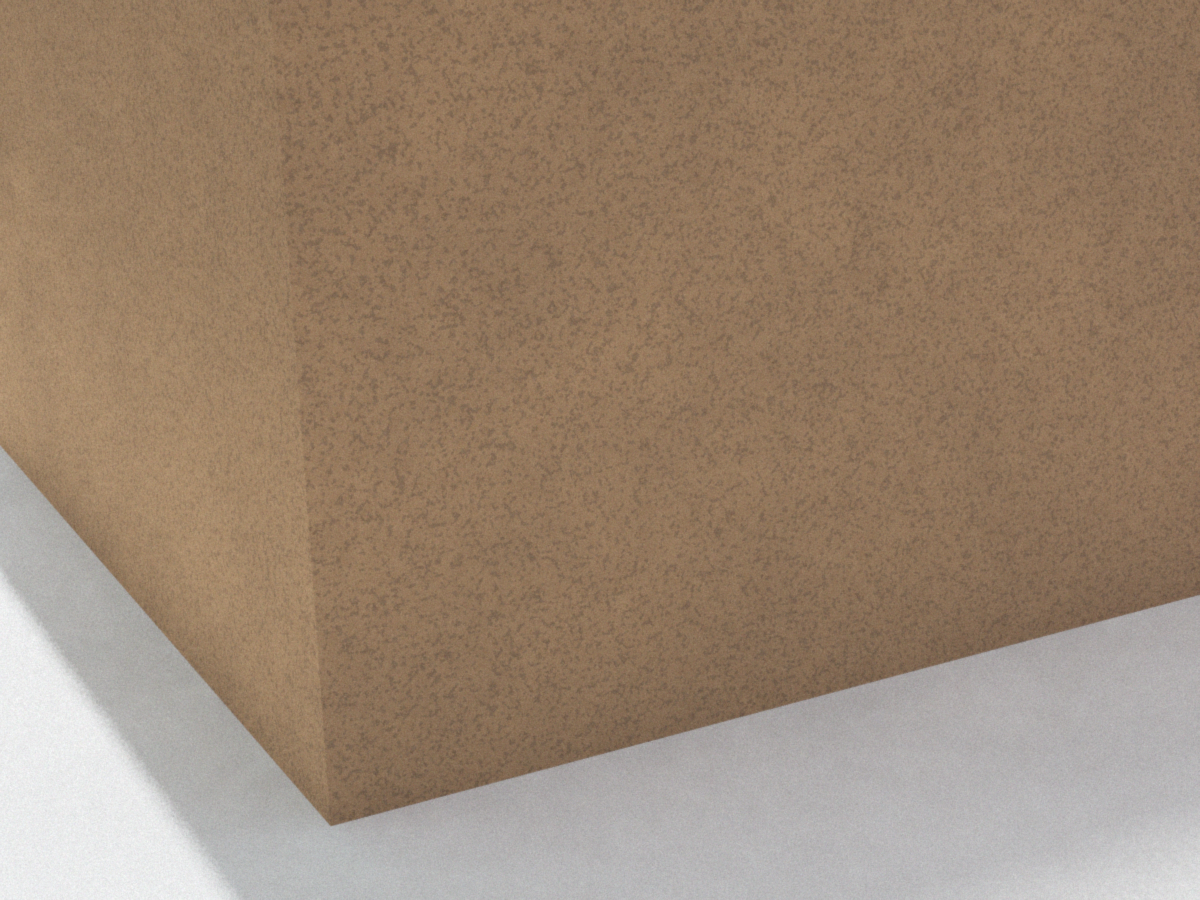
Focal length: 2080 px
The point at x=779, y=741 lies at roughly 24in from the camera.
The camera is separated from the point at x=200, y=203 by 22in.
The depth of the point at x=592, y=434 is 22in.
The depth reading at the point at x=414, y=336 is 21in.
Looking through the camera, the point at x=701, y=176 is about 22in away.
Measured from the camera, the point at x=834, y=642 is 25in away.
